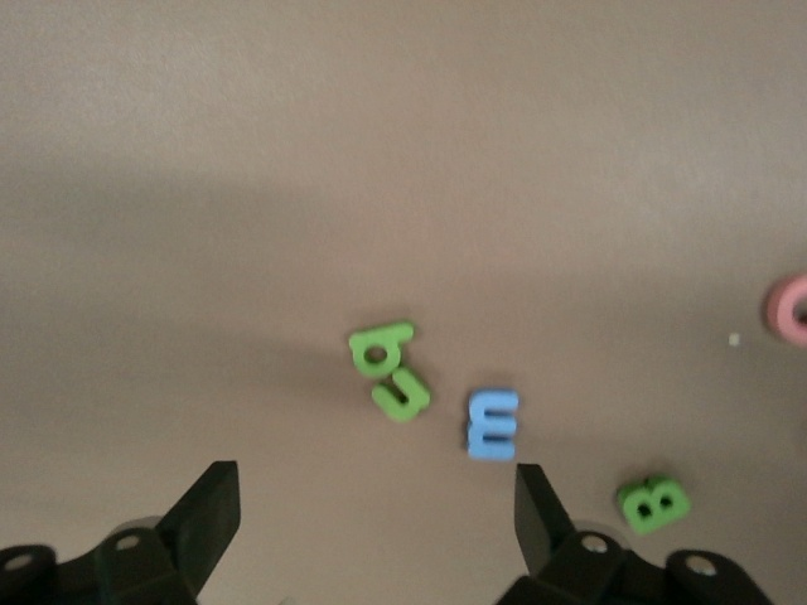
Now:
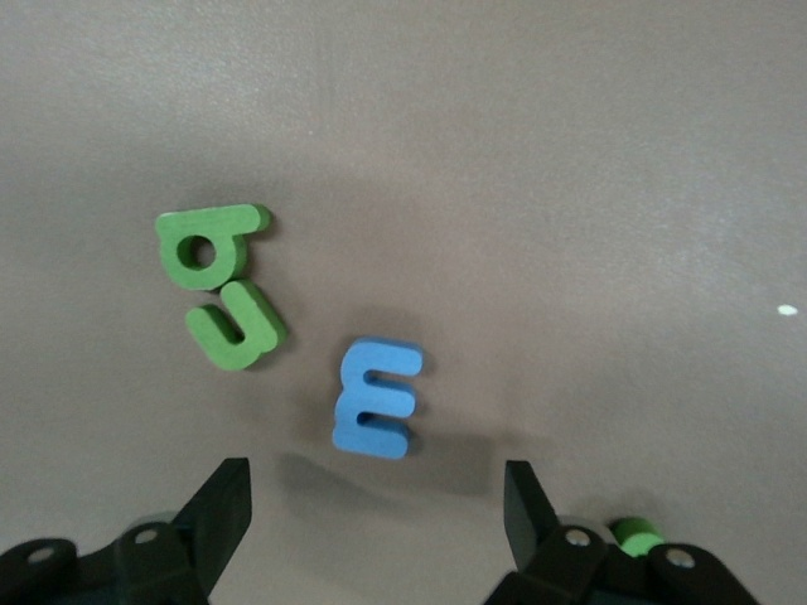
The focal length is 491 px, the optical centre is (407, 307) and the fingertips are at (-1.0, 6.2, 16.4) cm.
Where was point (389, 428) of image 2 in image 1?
[502, 441]
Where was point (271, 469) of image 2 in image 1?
[433, 476]
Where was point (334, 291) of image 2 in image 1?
[458, 364]
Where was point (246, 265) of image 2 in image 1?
[405, 356]
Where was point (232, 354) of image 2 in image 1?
[402, 411]
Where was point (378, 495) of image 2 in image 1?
[499, 484]
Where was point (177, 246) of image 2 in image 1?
[363, 353]
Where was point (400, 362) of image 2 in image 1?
[504, 403]
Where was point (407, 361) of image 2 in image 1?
[509, 401]
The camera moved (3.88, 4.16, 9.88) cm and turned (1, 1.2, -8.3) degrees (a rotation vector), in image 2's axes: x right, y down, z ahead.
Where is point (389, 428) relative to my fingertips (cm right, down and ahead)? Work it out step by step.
In image 1: (502, 441)
Lens distortion: small
Corrected for the turn = (502, 441) rotated by (-1, -1.2, 8.3) degrees = (471, 461)
Parallax in x = 471 - 389 = 82 px
Pixels from centre = 471 - 407 = 64 px
Depth = (focal length * move right - pixels from centre * move ahead) / parallax = (491 * 3.88 - 64 * 9.88) / 82 = (1905.08 - 632.32) / 82 = 1272.76 / 82 = 15.5 cm
Right of the camera = (x - centre x) * depth / focal length = (389 - 407) * 15.5 / 491 = -0.6 cm
Down from the camera = (y - centre y) * depth / focal length = (428 - 307) * 15.5 / 491 = 3.8 cm
From the fingertips = (right, down, depth) - fingertips = (-0.6, 3.8, 15.5) - (-1.0, 6.2, 16.4) = (0.4, -2.4, -0.9) cm
Is that point where the fingertips would close? no
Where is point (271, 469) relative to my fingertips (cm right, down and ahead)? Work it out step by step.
In image 1: (433, 476)
Lens distortion: small
Corrected for the turn = (433, 476) rotated by (-1, -1.2, 8.3) degrees = (397, 487)
Parallax in x = 397 - 271 = 126 px
Pixels from centre = 397 - 407 = -10 px
Depth = (focal length * move right - pixels from centre * move ahead) / parallax = (491 * 3.88 - (-10) * 9.88) / 126 = (1905.08 - (-98.8)) / 126 = 2003.88 / 126 = 15.9 cm
Right of the camera = (x - centre x) * depth / focal length = (271 - 407) * 15.9 / 491 = -4.4 cm
Down from the camera = (y - centre y) * depth / focal length = (469 - 307) * 15.9 / 491 = 5.2 cm
From the fingertips = (right, down, depth) - fingertips = (-4.4, 5.2, 15.9) - (-1.0, 6.2, 16.4) = (-3.4, -1.0, -0.5) cm
Is that point where the fingertips would close? maybe
